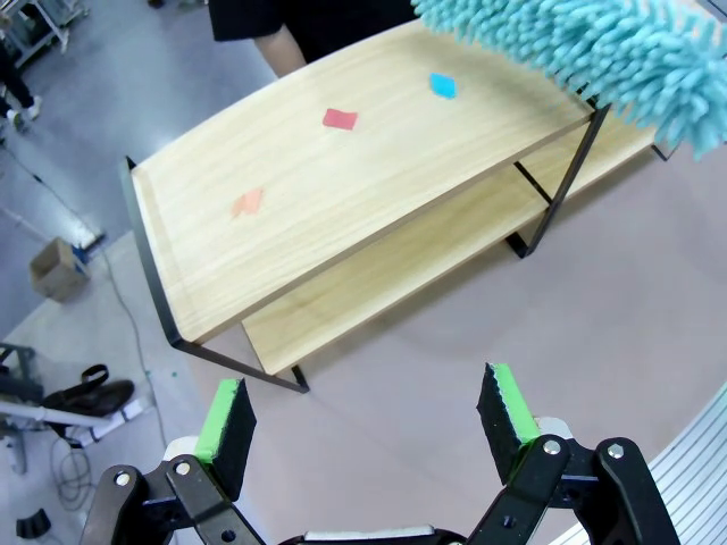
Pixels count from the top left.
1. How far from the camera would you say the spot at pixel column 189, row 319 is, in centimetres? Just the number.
28.7
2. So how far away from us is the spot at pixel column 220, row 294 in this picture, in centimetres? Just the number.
29.0
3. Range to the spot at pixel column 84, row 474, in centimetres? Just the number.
140.3
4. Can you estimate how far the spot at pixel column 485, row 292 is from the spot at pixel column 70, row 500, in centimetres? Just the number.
200.0
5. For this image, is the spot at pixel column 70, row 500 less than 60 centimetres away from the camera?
No
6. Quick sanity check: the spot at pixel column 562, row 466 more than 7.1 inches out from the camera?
No
